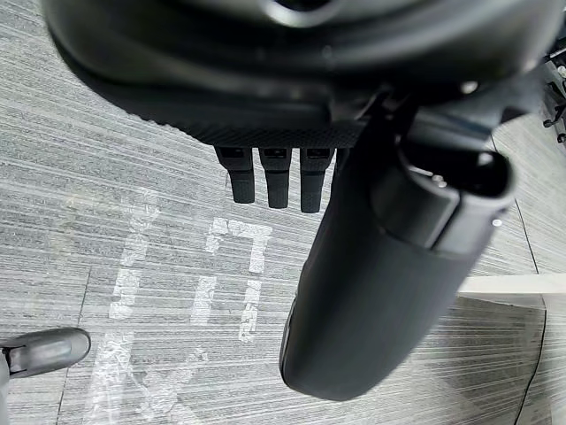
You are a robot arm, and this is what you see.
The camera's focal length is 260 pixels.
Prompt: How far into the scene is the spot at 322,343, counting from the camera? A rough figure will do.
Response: about 7 cm

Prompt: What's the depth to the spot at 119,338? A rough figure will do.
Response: about 53 cm

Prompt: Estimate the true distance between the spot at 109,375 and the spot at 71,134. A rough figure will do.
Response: about 48 cm

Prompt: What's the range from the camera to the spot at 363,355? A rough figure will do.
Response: about 6 cm

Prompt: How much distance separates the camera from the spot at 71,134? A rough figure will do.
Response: about 52 cm

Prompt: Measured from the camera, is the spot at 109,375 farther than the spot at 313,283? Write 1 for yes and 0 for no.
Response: 1

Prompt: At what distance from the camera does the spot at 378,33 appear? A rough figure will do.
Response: about 4 cm

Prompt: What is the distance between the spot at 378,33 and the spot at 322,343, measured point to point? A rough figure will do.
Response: about 6 cm

